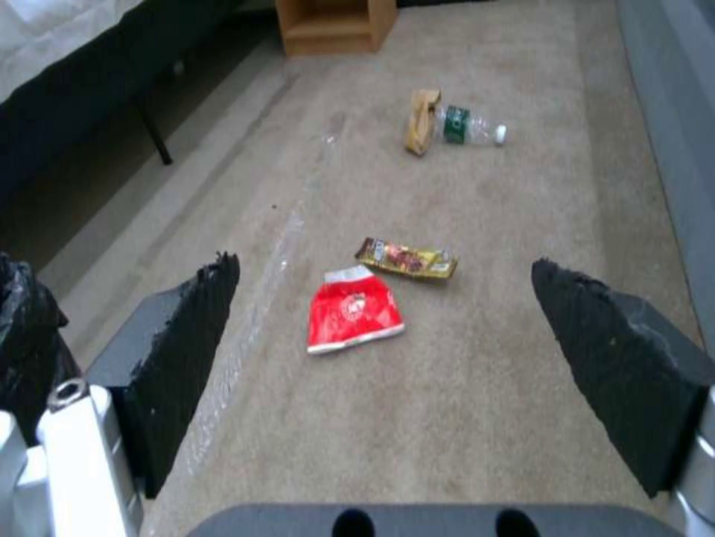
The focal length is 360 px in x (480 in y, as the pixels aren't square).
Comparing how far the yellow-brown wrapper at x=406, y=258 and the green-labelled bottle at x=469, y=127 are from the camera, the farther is the green-labelled bottle.
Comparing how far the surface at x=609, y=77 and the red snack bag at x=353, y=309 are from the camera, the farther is the surface at x=609, y=77.
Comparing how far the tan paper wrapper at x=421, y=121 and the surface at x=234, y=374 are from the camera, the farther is the tan paper wrapper at x=421, y=121.
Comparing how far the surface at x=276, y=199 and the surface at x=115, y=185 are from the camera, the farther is the surface at x=115, y=185.
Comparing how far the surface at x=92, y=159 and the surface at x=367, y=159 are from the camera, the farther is the surface at x=92, y=159.
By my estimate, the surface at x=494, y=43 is 126.1 cm from the camera.
